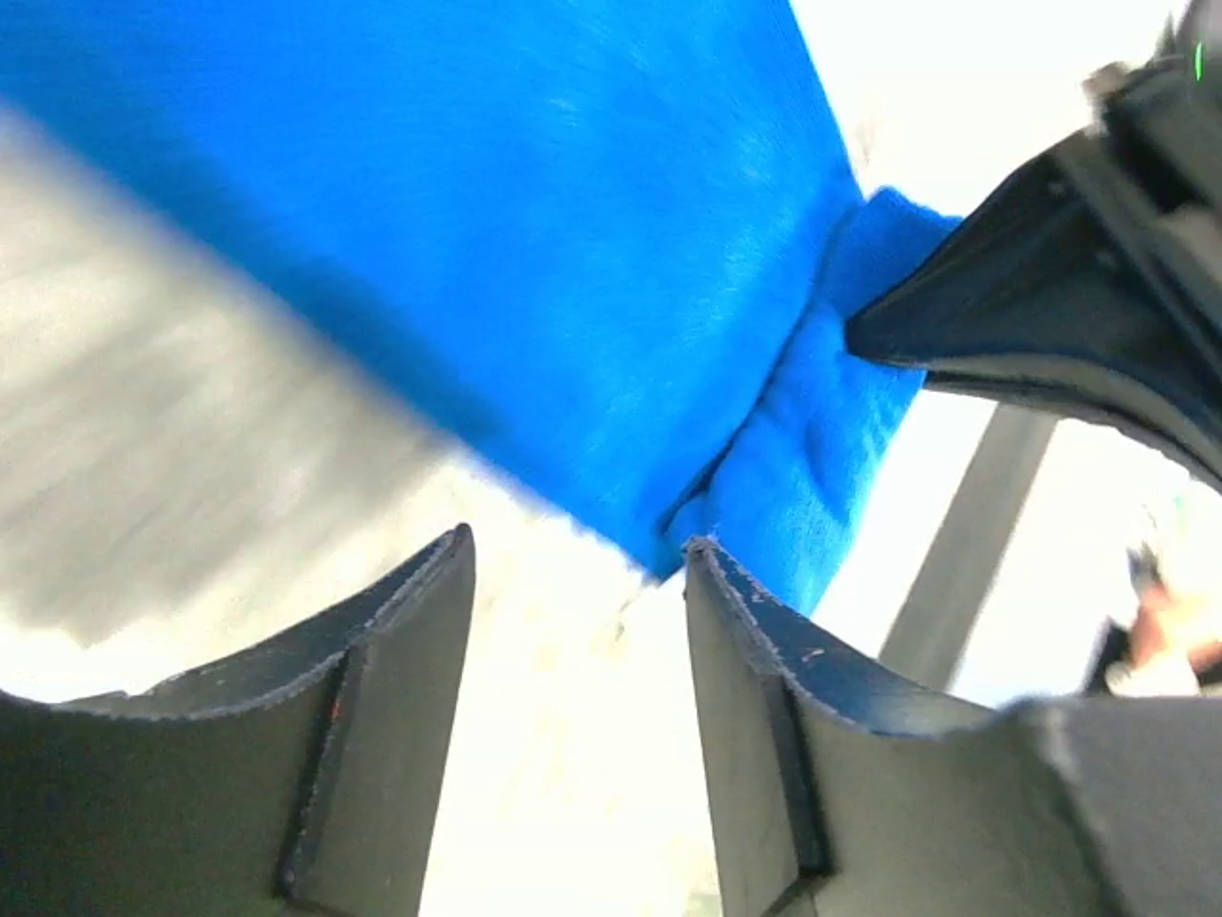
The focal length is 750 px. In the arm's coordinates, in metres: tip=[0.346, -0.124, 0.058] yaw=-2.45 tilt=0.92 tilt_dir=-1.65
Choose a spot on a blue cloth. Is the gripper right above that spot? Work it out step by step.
Blue cloth: pixel (579, 220)
Where the gripper would land: (450, 494)
Error right in the image ≈ 0.035 m
Error up in the image ≈ 0.066 m
Image right, in the arm's axes = (cos(yaw), sin(yaw)) = (cos(-2.45), sin(-2.45)) = (-0.770, -0.638)
Image up, in the arm's axes = (-sin(yaw), cos(yaw)) = (0.638, -0.770)
Move = error right * image right + error up * image up = 0.035 * (-0.770, -0.638) + 0.066 * (0.638, -0.770) = (0.015, -0.073) m
Target = tip + move = (0.346, -0.124) + (0.015, -0.073) = (0.361, -0.197) m
Length of the move = sqrt(0.015^2 + (-0.073)^2) = 0.075 m
Lined up (within 0.02 m)? 0.075 >= 0.02, so no
